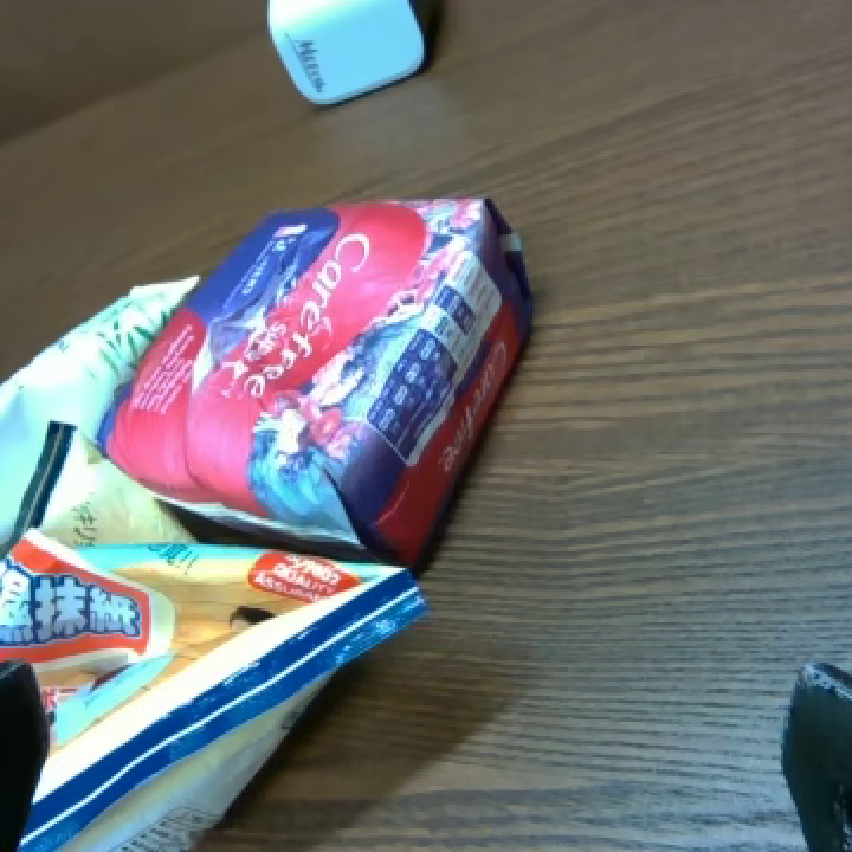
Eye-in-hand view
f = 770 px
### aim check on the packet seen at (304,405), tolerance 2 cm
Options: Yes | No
No

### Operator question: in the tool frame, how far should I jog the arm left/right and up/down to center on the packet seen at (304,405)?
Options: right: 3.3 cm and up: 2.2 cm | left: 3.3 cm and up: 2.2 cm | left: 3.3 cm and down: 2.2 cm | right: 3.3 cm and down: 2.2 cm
left: 3.3 cm and down: 2.2 cm

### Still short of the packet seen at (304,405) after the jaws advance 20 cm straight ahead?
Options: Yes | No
No

